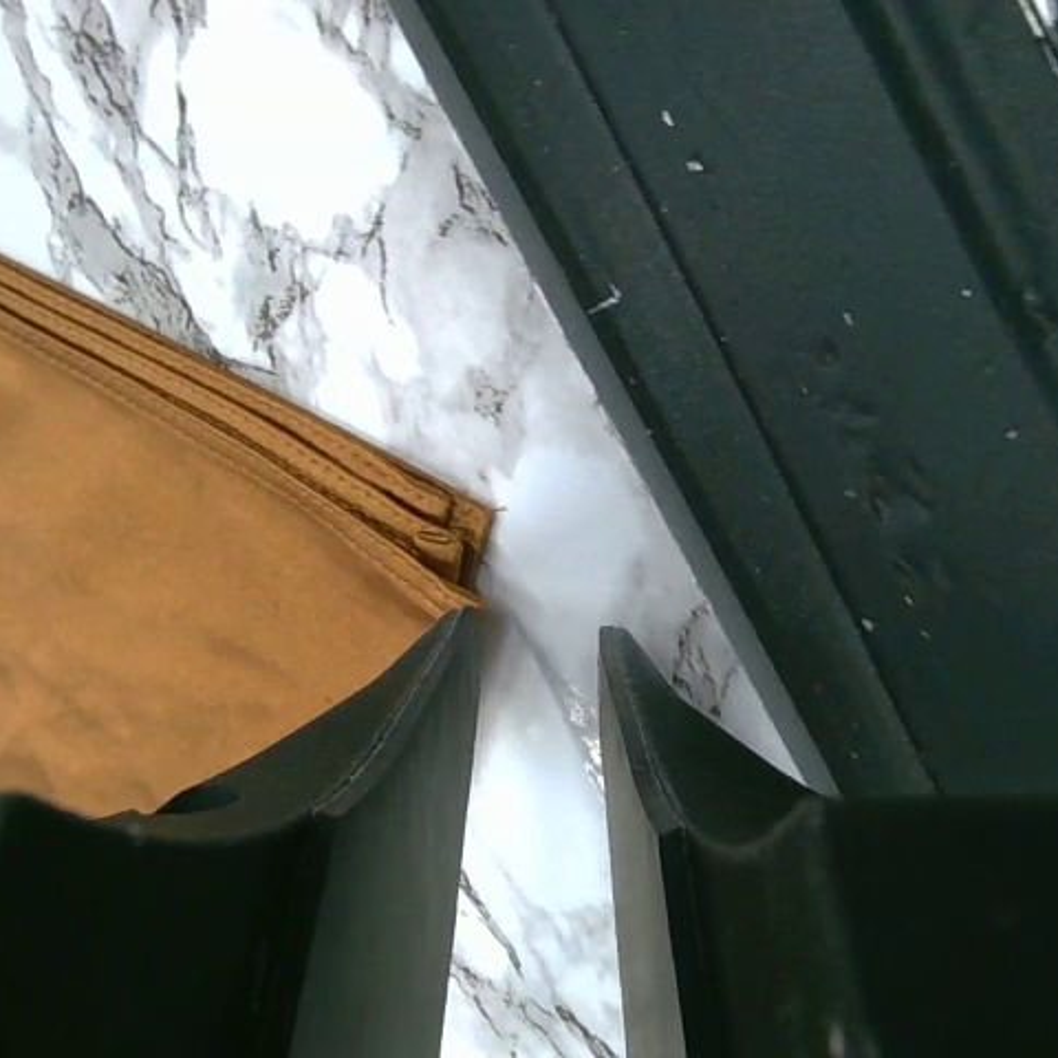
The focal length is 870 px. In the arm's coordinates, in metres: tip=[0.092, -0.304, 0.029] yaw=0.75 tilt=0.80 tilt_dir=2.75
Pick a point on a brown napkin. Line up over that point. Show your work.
Brown napkin: at (128, 563)
Spot straight below the gripper: (567, 626)
Gap right in the picture ≈ -0.108 m
Gap up in the picture ≈ 0.005 m
Picture right, in the arm's axes = (cos(yaw), sin(yaw)) = (cos(0.75), sin(0.75)) = (0.732, 0.682)
Picture up, in the arm's axes = (-sin(yaw), cos(yaw)) = (-0.682, 0.732)
Move = gap right × picture right + gap up × picture up = -0.108 × (0.732, 0.682) + 0.005 × (-0.682, 0.732) = (-0.082, -0.070) m
Goal = tip + move = (0.092, -0.304) + (-0.082, -0.070) = (0.010, -0.374) m
Distance to move = √((-0.082)² + (-0.070)²) = 0.108 m
Lined up before the move (within 0.02 m)? 0.108 ≥ 0.02, so no
